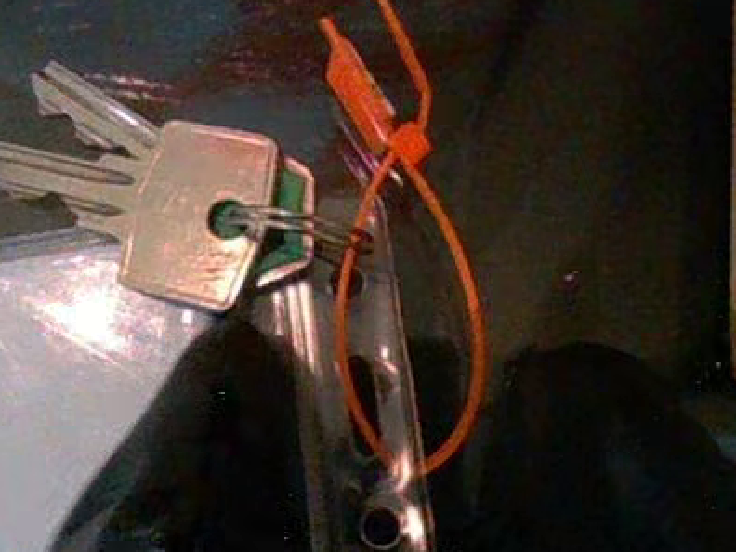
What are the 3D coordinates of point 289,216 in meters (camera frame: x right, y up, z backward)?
(-0.010, 0.008, -0.099)

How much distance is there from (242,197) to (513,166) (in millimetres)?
40

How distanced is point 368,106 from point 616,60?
0.04 meters

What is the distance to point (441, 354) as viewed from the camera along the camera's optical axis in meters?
0.11

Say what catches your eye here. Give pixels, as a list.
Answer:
- clear card holder (363, 469)

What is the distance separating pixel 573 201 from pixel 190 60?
0.205 feet

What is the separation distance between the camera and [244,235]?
100mm

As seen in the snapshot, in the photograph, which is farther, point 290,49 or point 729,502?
point 290,49

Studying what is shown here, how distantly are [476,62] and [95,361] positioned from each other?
0.236 feet

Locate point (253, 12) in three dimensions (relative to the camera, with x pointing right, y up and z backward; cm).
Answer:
(-1.8, 4.2, -11.9)

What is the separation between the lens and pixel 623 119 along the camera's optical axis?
0.366ft

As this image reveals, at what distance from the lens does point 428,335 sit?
0.355ft

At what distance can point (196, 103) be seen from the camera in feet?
0.38

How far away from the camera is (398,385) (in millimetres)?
100

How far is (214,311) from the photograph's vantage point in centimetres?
9.7

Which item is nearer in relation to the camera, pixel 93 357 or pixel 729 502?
pixel 729 502

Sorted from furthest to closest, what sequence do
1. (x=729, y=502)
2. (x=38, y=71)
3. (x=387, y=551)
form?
(x=38, y=71) → (x=387, y=551) → (x=729, y=502)

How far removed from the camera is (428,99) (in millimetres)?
114
